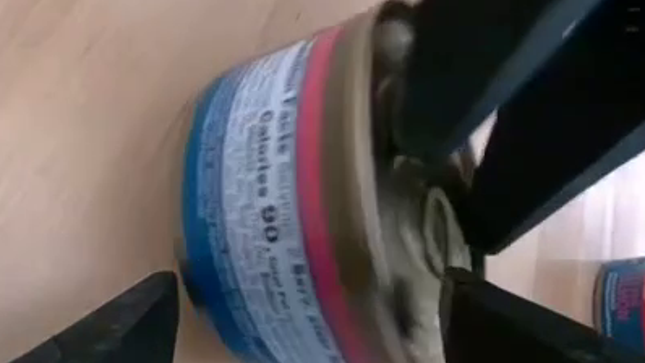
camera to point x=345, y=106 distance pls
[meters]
That's 0.106 meters.

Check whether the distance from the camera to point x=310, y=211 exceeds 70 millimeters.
Yes

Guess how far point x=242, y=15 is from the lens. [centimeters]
Somewhere near 15.8 centimeters.

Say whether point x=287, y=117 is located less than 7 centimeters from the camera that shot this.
No

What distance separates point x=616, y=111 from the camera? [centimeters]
Looks like 15.9 centimeters.

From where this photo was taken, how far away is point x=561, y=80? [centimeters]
Estimated at 17.1 centimeters.

